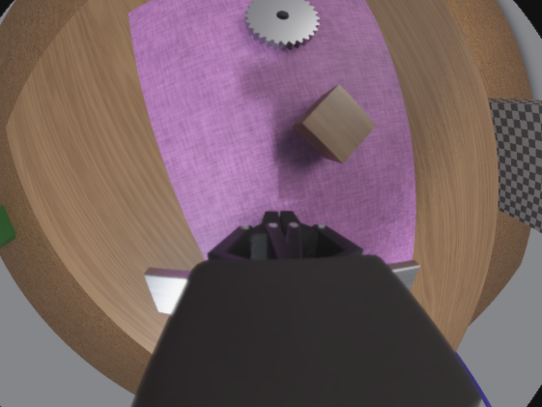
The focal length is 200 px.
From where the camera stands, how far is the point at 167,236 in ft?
0.543

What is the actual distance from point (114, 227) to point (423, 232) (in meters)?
0.331

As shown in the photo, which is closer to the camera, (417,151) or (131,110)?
(131,110)

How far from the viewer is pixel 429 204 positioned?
0.175 m

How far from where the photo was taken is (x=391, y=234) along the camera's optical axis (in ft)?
0.594

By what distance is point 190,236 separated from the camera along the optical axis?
6.58 inches

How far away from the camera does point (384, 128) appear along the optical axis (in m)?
0.149

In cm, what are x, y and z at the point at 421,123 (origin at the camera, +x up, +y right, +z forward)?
(7.9, 14.6, 14.9)

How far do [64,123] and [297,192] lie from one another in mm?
250

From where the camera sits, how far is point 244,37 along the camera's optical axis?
121 mm

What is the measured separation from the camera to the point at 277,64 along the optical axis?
13.0 cm

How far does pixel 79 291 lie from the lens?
4.074ft

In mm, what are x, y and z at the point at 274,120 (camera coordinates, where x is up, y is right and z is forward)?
(62, 3, 143)

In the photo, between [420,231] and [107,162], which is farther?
[420,231]

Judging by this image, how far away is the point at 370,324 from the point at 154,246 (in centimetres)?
18.8

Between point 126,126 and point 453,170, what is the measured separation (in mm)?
334
